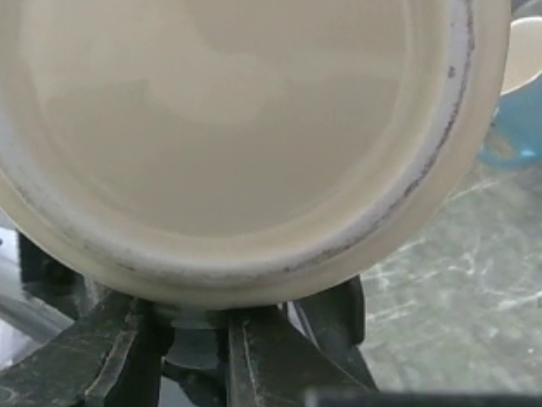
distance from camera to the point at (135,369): 3.6 in
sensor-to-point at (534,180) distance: 23.7 in
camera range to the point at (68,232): 3.8 in
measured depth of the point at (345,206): 3.9 in
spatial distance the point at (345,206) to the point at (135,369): 1.5 in
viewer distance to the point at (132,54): 3.7 in
